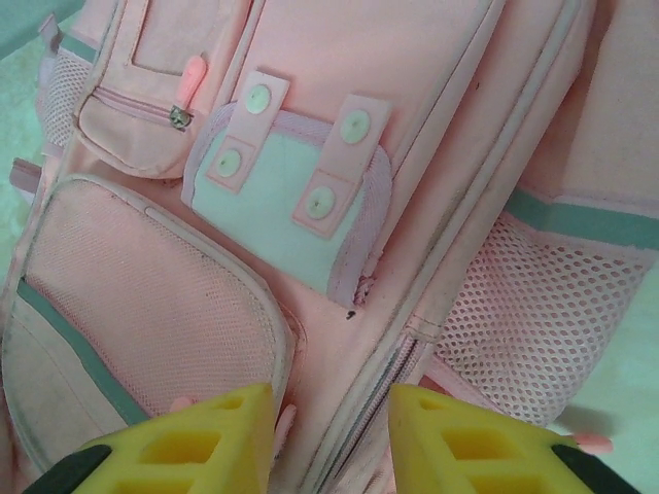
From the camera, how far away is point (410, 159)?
15.3cm

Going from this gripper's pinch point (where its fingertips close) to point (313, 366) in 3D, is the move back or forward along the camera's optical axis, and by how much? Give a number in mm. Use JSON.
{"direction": "forward", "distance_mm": 74}

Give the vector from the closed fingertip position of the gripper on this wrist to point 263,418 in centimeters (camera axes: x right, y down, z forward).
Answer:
(-1.4, -0.3, -1.4)

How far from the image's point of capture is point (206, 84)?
22.4cm

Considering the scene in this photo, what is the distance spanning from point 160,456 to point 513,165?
0.457 feet

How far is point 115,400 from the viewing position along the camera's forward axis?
0.684 ft

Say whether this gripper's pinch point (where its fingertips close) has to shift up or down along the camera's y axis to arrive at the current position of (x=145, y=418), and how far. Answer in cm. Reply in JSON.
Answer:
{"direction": "down", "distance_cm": 4.7}

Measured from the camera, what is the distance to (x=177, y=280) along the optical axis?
0.644ft

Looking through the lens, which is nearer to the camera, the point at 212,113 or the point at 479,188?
the point at 479,188

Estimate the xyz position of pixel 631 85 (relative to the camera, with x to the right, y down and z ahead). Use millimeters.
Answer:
(100, -55, 132)

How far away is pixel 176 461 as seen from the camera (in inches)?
2.79

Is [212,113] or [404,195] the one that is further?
[212,113]

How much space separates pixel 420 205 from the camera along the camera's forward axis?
6.05 inches

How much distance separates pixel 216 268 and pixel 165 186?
9.2cm

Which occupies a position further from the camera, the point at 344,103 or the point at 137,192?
the point at 137,192

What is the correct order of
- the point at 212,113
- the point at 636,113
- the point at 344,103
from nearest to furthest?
the point at 636,113 < the point at 344,103 < the point at 212,113

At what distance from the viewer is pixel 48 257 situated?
26.1 cm

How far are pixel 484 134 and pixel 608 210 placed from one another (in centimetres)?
4.8

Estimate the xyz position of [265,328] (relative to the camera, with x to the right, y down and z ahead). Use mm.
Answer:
(-26, 32, 165)

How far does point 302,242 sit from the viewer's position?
0.538ft

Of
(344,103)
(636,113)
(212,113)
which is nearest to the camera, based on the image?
(636,113)

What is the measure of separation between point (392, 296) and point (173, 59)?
0.644 ft

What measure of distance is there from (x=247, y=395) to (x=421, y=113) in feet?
0.394

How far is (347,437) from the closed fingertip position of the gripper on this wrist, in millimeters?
76

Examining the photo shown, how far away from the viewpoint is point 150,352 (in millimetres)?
201

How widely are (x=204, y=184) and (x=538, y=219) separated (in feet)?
0.504

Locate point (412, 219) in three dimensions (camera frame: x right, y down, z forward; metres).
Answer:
(0.032, -0.012, 0.155)
